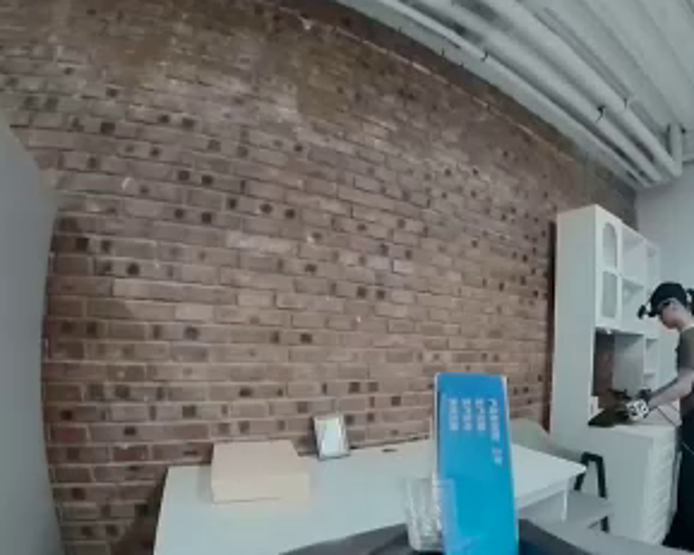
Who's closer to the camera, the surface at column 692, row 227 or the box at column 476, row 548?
The box at column 476, row 548
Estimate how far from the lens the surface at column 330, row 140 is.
1.38 metres
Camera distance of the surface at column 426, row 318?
1.45 metres
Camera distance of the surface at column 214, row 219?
1.20 metres
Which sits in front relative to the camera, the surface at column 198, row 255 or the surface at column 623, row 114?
The surface at column 198, row 255
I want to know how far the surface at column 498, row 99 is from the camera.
1.79 metres
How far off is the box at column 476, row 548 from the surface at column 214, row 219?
1.24 metres
